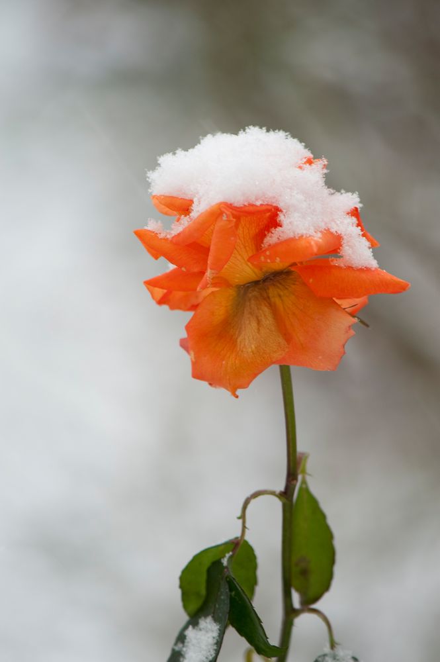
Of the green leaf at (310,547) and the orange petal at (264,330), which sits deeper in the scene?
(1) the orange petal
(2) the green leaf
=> (2)
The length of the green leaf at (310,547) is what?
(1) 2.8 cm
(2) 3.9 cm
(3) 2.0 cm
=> (2)
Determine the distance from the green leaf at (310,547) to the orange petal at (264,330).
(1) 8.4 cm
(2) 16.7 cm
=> (1)
